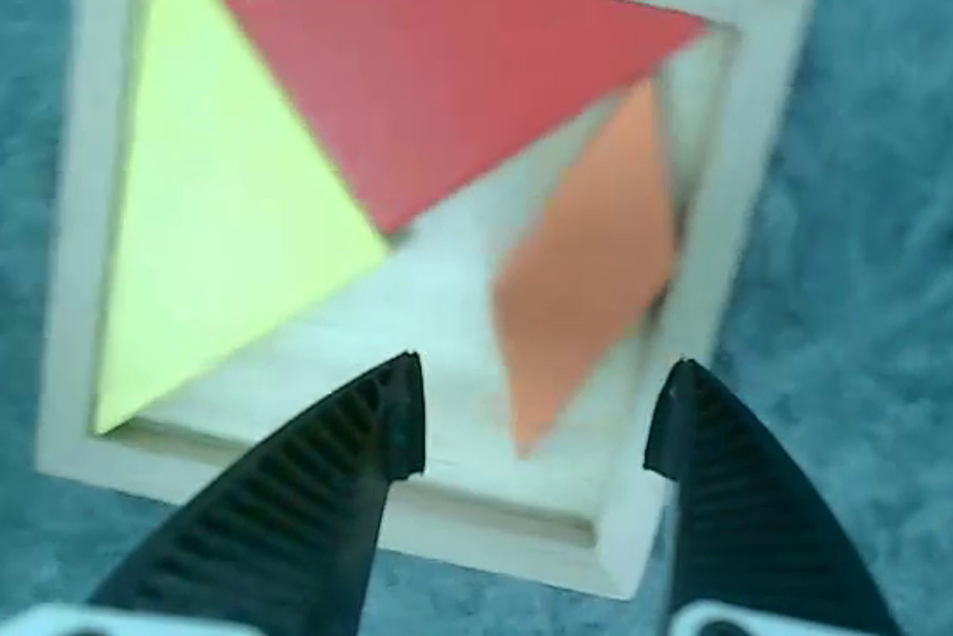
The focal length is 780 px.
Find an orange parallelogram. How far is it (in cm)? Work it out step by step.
Pixel: (591, 255)
Opposite edges: (531, 227), (650, 307)
Size in the image = sqrt((650 - 531)**2 + (307 - 227)**2) = 143 px
True size ~ 2.8 cm
Distance from the camera = focal length * true size / size in the image = 780 * 2.8 / 143 = 15.3 cm
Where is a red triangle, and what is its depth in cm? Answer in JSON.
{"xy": [420, 63], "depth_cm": 13.9}
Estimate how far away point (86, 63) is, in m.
0.14
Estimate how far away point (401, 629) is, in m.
0.17
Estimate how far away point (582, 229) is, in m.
0.15
